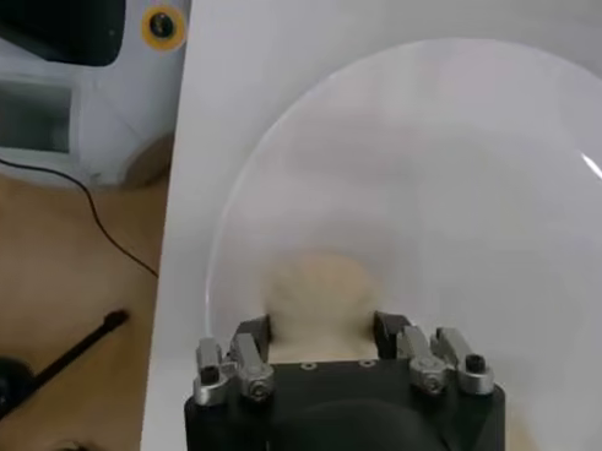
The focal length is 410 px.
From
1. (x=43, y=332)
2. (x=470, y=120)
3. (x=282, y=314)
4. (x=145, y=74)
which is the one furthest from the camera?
(x=43, y=332)

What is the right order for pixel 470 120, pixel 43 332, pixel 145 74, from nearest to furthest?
pixel 470 120
pixel 145 74
pixel 43 332

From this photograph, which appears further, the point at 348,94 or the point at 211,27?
the point at 211,27

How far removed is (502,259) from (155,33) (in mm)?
751

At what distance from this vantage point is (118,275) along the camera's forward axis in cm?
96.3

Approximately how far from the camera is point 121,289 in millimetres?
961

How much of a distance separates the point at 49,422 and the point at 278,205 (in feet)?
3.337

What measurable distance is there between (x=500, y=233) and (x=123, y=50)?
74.5cm

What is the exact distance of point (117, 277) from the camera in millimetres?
962

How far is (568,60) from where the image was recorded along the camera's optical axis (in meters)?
0.280

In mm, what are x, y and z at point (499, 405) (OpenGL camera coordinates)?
(71, -64, -142)

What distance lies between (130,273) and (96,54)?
48.6 centimetres

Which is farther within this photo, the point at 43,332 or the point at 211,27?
the point at 43,332

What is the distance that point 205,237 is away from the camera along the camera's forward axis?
253mm

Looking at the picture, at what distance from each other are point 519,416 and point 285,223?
0.648 ft

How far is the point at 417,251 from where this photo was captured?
259mm

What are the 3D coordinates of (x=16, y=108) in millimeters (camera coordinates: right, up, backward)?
(-517, 213, -733)

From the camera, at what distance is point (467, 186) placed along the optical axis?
26.2 centimetres

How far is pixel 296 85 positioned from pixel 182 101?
74mm

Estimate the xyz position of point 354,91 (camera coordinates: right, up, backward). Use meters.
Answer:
(0.032, 0.080, -0.242)

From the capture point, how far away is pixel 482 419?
13.4cm

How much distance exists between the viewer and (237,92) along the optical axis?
261 mm
